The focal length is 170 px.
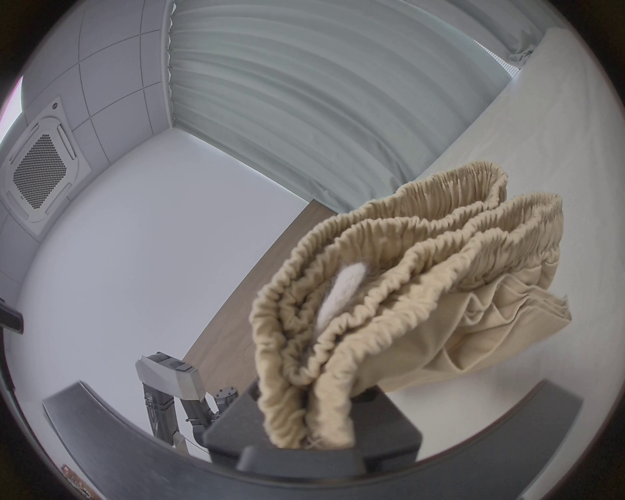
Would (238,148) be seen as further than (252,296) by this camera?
Yes

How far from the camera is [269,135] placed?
44.38 inches

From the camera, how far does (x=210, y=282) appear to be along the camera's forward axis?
3.014 ft

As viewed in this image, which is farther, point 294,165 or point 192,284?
point 294,165

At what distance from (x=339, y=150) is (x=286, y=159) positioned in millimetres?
446

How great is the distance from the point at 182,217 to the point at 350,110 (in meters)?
1.32

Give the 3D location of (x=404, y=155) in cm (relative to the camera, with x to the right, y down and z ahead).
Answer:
(54.4, -55.5, 82.8)

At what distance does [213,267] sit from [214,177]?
32.88 inches

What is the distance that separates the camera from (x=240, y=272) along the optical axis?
3.286 feet

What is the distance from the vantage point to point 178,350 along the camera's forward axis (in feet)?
2.25

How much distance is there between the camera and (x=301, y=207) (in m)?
1.39

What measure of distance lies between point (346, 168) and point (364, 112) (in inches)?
15.11

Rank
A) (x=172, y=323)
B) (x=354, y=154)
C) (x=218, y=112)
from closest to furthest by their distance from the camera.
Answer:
(x=172, y=323)
(x=354, y=154)
(x=218, y=112)

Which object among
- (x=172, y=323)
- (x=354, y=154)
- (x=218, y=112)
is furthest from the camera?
(x=218, y=112)

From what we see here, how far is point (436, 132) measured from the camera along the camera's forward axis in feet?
2.11

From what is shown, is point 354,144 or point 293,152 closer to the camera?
point 354,144

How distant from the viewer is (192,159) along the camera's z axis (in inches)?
51.15

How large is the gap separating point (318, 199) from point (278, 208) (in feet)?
1.11

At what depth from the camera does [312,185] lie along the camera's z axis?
1323 mm

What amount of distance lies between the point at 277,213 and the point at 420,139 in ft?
3.55

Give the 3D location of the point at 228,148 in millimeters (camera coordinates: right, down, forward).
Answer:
(-786, -957, 1344)

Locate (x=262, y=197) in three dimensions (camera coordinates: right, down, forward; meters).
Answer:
(-0.404, -0.438, 1.322)

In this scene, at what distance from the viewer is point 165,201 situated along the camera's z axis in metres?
1.04
